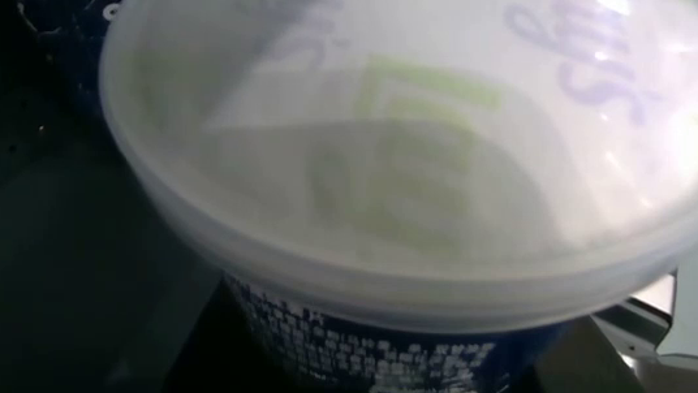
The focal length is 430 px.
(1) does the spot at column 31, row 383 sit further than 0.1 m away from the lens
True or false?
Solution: True
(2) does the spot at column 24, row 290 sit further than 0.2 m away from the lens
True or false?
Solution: True
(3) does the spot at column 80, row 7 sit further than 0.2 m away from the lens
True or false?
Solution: True
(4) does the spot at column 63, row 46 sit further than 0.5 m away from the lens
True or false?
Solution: False
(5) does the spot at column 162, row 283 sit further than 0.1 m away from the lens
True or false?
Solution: True
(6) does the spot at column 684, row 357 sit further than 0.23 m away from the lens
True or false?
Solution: True
